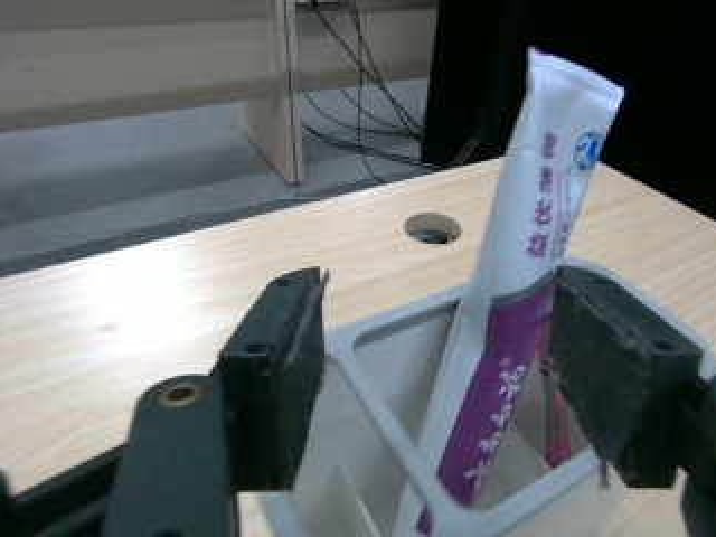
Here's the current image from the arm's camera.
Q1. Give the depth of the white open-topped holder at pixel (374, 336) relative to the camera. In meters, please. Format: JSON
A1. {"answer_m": 0.165}

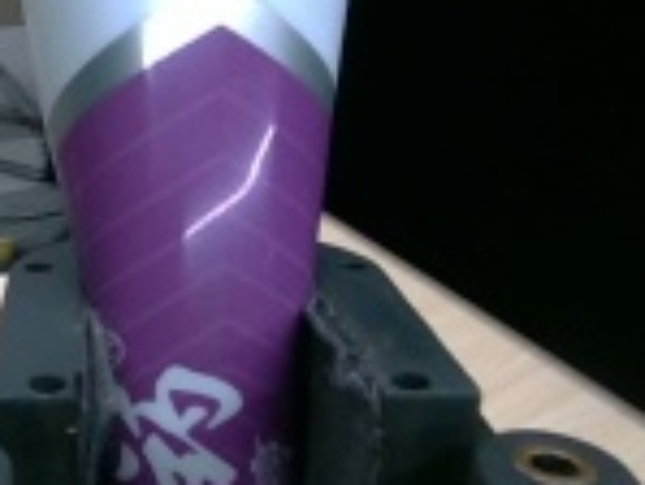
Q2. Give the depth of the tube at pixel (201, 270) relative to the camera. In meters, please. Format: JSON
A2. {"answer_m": 0.088}

